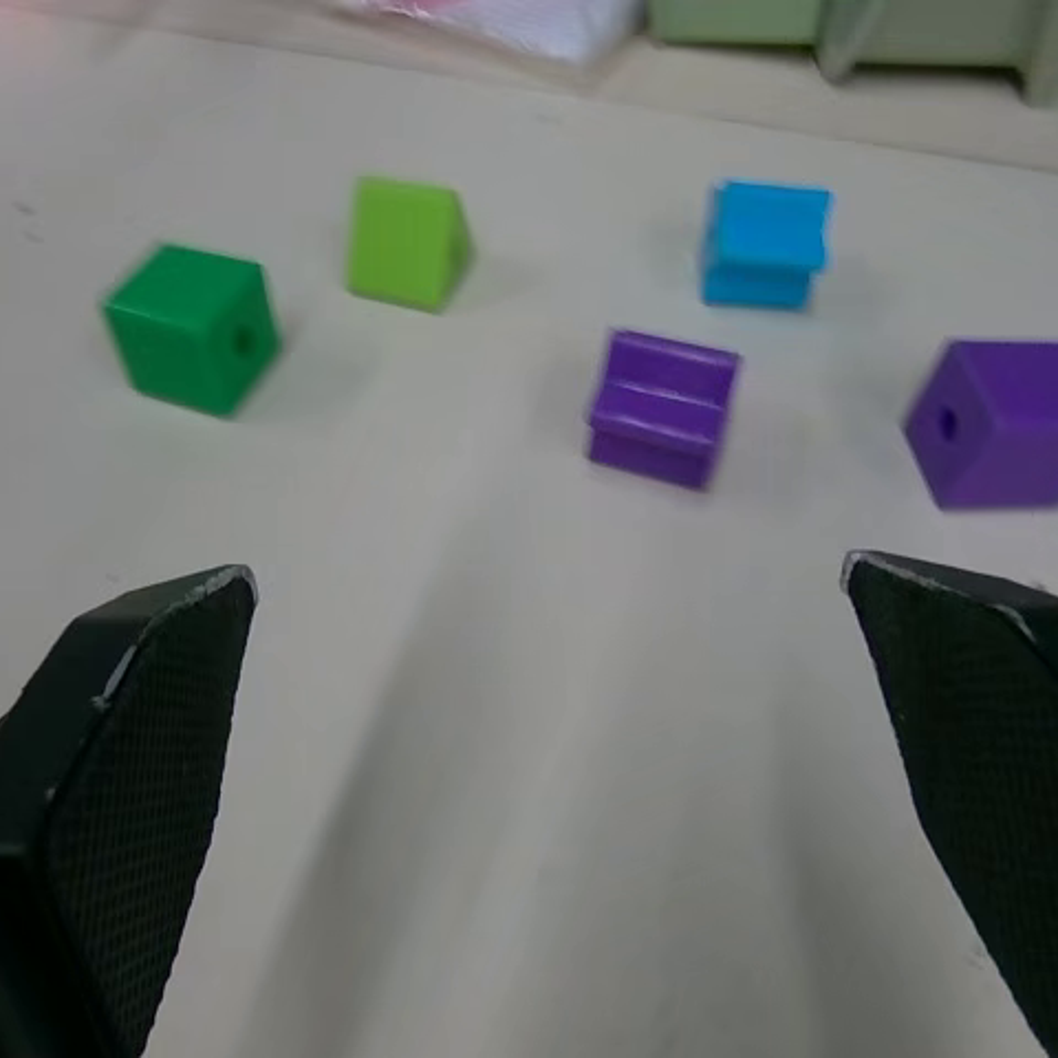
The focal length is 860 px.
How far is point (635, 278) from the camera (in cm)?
25.7
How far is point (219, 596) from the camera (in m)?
0.09
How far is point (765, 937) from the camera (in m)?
0.13
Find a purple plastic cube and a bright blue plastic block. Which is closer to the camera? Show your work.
Purple plastic cube: pixel (1012, 419), depth ≈ 17.7 cm
Bright blue plastic block: pixel (763, 247), depth ≈ 23.2 cm
Comparison: 17.7 < 23.2
Closer to the camera: purple plastic cube
